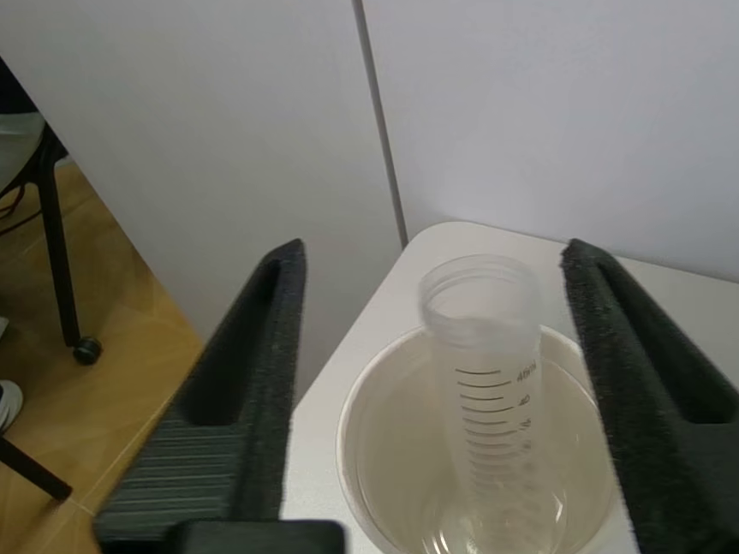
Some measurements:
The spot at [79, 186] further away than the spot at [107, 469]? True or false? true
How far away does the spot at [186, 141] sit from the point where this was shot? ~0.503 m
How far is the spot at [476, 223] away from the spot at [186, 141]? ~0.290 m
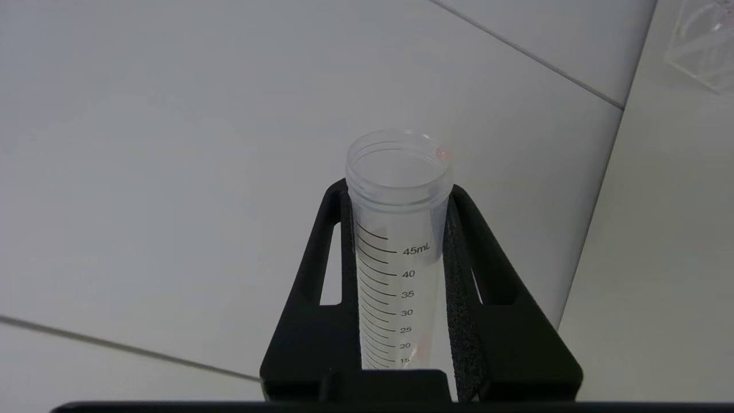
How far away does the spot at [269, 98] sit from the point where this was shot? ~0.309 m
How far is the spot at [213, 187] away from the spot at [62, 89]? ~0.124 m
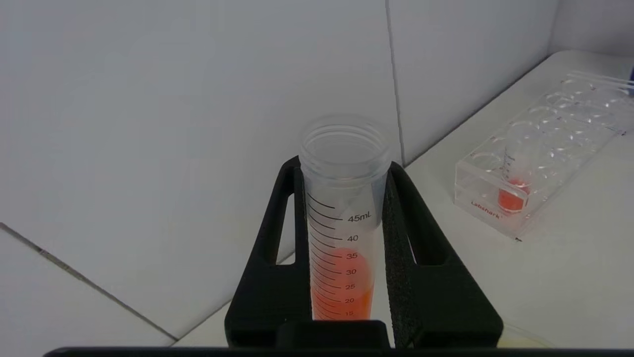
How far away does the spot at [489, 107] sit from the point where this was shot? ~0.515 m
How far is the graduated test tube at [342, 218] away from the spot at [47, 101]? ~0.222 m
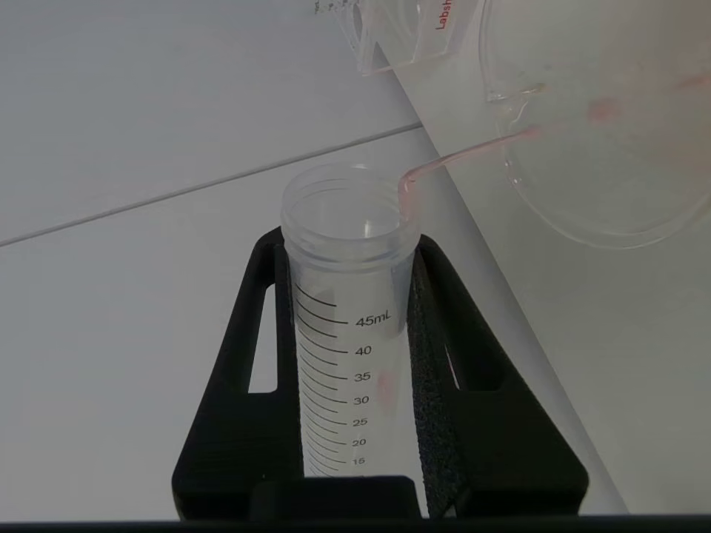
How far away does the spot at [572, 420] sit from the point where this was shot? ~0.374 m
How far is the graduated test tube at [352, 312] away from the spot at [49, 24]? ~0.490 m
